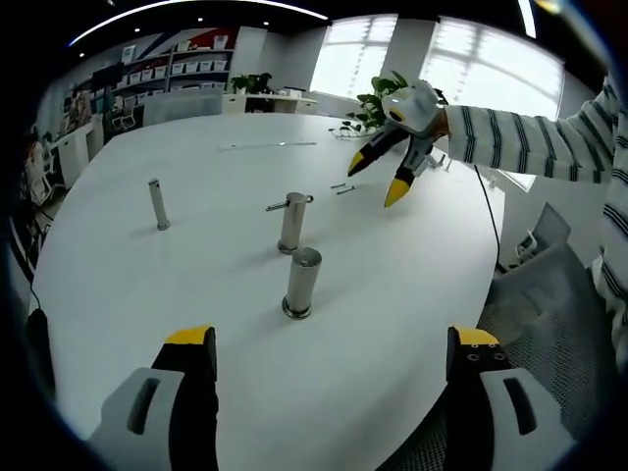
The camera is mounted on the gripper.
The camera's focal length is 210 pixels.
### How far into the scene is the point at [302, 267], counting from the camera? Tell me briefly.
About 12.9 cm from the camera.

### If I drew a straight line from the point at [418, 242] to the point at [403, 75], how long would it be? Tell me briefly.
Roughly 286.9 cm.

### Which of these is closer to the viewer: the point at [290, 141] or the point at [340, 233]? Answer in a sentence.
The point at [340, 233] is nearer.

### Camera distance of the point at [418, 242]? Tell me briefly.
Roughly 30.2 cm.

